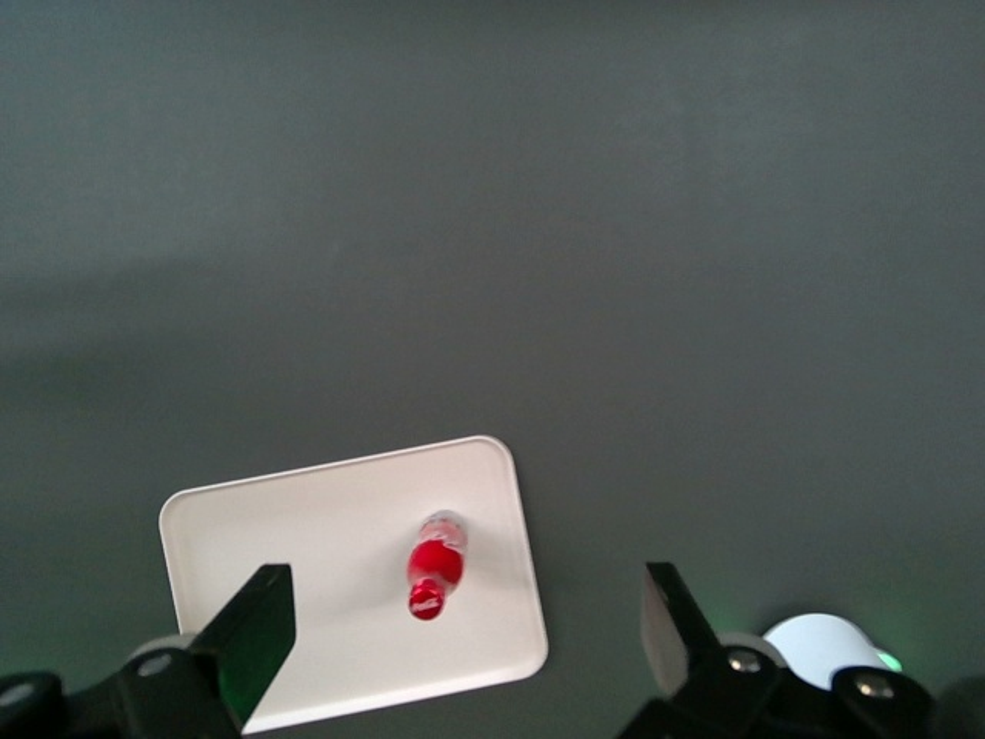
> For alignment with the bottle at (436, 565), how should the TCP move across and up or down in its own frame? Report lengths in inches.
The sideways and vertical offset from the gripper's axis to the bottle at (436, 565) is 1.8 inches left and 6.1 inches down.
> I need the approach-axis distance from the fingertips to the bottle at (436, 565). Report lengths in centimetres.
Only counting the approach direction, the bottle at (436, 565) is forward of the fingertip plane by 32.9 centimetres.
